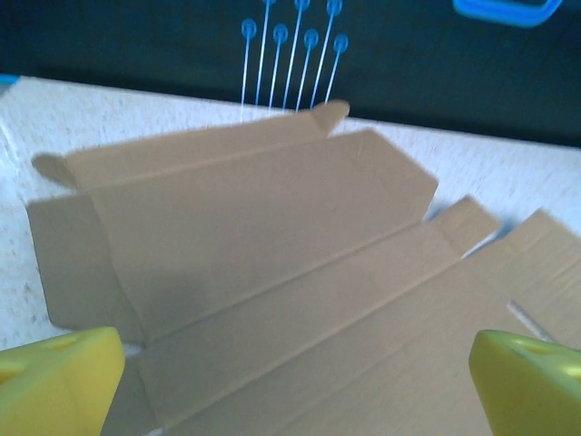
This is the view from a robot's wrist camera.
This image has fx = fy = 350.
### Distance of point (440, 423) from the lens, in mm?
223mm.

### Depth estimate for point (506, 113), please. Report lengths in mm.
509mm.

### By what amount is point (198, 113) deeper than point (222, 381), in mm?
201mm.

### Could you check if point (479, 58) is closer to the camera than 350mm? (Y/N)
N.

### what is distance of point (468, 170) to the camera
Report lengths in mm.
437mm.

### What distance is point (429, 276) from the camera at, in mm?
306mm.

